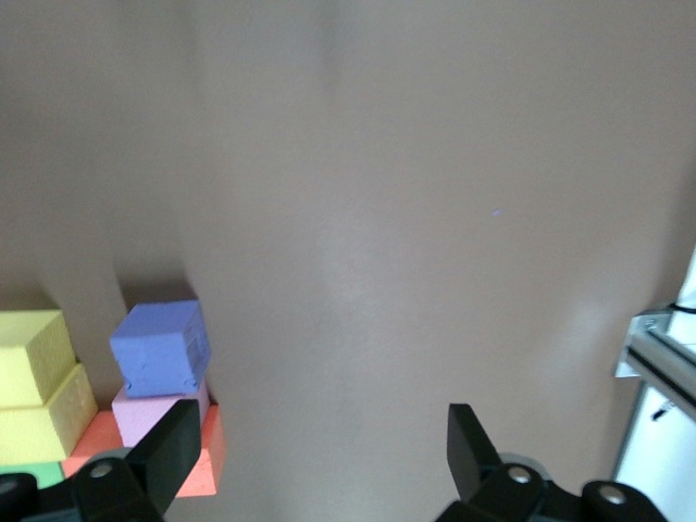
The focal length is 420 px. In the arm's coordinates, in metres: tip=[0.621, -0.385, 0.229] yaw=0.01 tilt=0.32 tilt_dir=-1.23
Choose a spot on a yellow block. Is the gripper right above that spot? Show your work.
Yellow block: at (37, 356)
Where the gripper would land: (310, 237)
Gap right in the picture ≈ -0.232 m
Gap up in the picture ≈ -0.076 m
Picture right, in the arm's axes = (cos(yaw), sin(yaw)) = (cos(0.01), sin(0.01)) = (1.000, 0.010)
Picture up, in the arm's axes = (-sin(yaw), cos(yaw)) = (-0.010, 1.000)
Move = gap right * picture right + gap up * picture up = -0.232 * (1.000, 0.010) + (-0.076) * (-0.010, 1.000) = (-0.231, -0.078) m
New position = tip + move = (0.621, -0.385) + (-0.231, -0.078) = (0.390, -0.463) m
Length of the move = sqrt((-0.231)^2 + (-0.078)^2) = 0.244 m
Lined up (within 0.02 m)? 0.244 >= 0.02, so no
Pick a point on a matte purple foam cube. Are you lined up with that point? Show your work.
Matte purple foam cube: at (160, 347)
Where the gripper would land: (310, 237)
Gap right in the picture ≈ -0.127 m
Gap up in the picture ≈ -0.068 m
Picture right, in the arm's axes = (cos(yaw), sin(yaw)) = (cos(0.01), sin(0.01)) = (1.000, 0.010)
Picture up, in the arm's axes = (-sin(yaw), cos(yaw)) = (-0.010, 1.000)
Move = gap right * picture right + gap up * picture up = -0.127 * (1.000, 0.010) + (-0.068) * (-0.010, 1.000) = (-0.126, -0.069) m
New position = tip + move = (0.621, -0.385) + (-0.126, -0.069) = (0.495, -0.454) m
Length of the move = sqrt((-0.126)^2 + (-0.069)^2) = 0.144 m
Lined up (within 0.02 m)? 0.144 >= 0.02, so no
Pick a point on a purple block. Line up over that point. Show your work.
Purple block: at (136, 415)
Where the gripper would land: (310, 237)
Gap right in the picture ≈ -0.158 m
Gap up in the picture ≈ -0.132 m
Picture right, in the arm's axes = (cos(yaw), sin(yaw)) = (cos(0.01), sin(0.01)) = (1.000, 0.010)
Picture up, in the arm's axes = (-sin(yaw), cos(yaw)) = (-0.010, 1.000)
Move = gap right * picture right + gap up * picture up = -0.158 * (1.000, 0.010) + (-0.132) * (-0.010, 1.000) = (-0.157, -0.134) m
New position = tip + move = (0.621, -0.385) + (-0.157, -0.134) = (0.464, -0.519) m
Length of the move = sqrt((-0.157)^2 + (-0.134)^2) = 0.206 m
Lined up already (within 0.02 m)? 0.206 >= 0.02, so no
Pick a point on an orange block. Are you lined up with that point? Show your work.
Orange block: at (201, 483)
Where the gripper would land: (310, 237)
Gap right in the picture ≈ -0.114 m
Gap up in the picture ≈ -0.212 m
Picture right, in the arm's axes = (cos(yaw), sin(yaw)) = (cos(0.01), sin(0.01)) = (1.000, 0.010)
Picture up, in the arm's axes = (-sin(yaw), cos(yaw)) = (-0.010, 1.000)
Move = gap right * picture right + gap up * picture up = -0.114 * (1.000, 0.010) + (-0.212) * (-0.010, 1.000) = (-0.112, -0.213) m
New position = tip + move = (0.621, -0.385) + (-0.112, -0.213) = (0.509, -0.598) m
Length of the move = sqrt((-0.112)^2 + (-0.213)^2) = 0.241 m
Lined up (within 0.02 m)? 0.241 >= 0.02, so no
